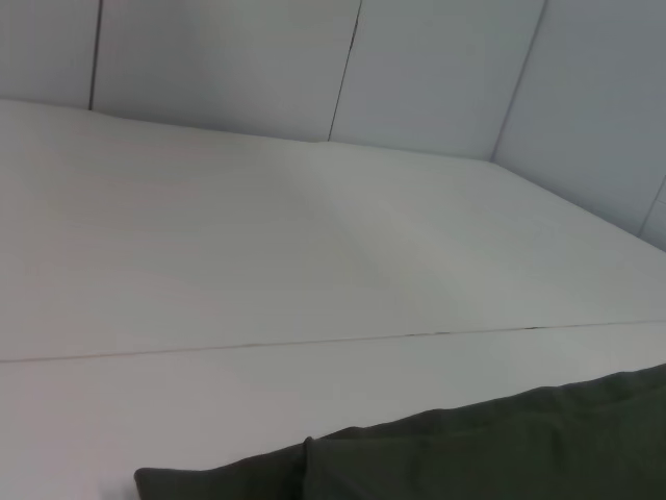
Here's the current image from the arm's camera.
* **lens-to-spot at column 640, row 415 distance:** 49.6 centimeters
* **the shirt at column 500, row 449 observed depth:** 40.9 centimeters
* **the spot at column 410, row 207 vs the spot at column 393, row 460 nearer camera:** The spot at column 393, row 460
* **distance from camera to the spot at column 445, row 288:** 64.7 centimeters
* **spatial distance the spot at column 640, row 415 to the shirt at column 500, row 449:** 15.9 centimeters
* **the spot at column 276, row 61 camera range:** 100.3 centimeters
